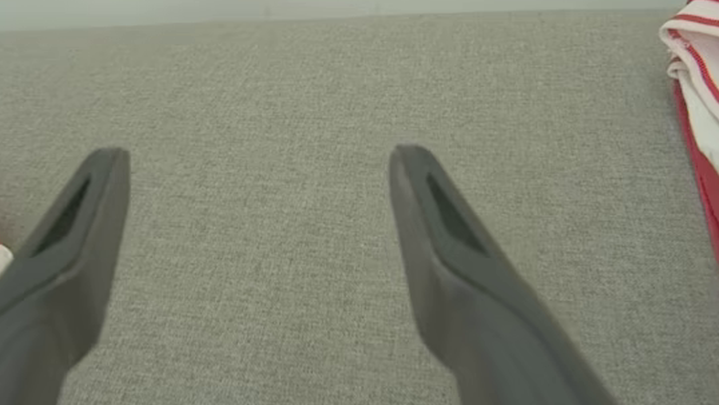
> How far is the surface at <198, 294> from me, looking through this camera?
9.5 in
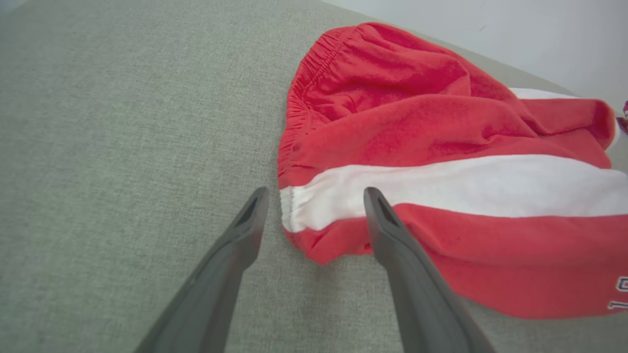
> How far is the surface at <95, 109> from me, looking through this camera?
5.2 in
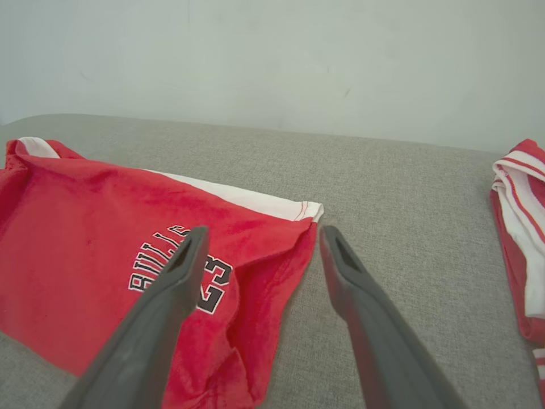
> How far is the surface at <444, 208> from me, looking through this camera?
9.0 in
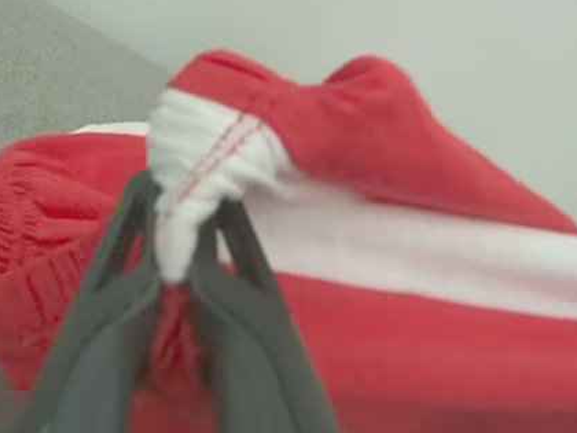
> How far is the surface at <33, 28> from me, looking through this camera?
11.7 in
